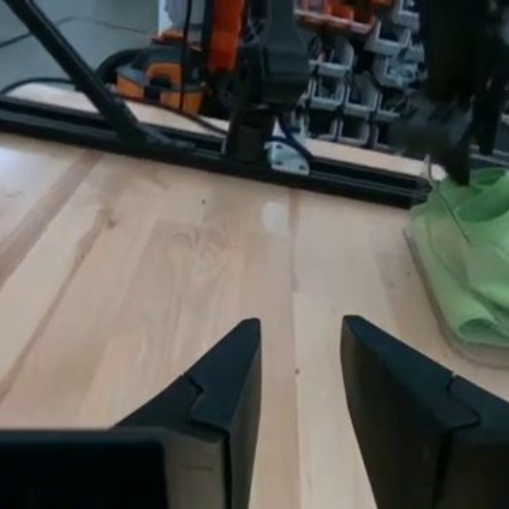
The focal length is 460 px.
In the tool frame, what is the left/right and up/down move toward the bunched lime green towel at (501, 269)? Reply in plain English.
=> Shift 198 mm right and 90 mm down.
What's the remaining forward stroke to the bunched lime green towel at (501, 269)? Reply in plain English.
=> 265 mm forward.
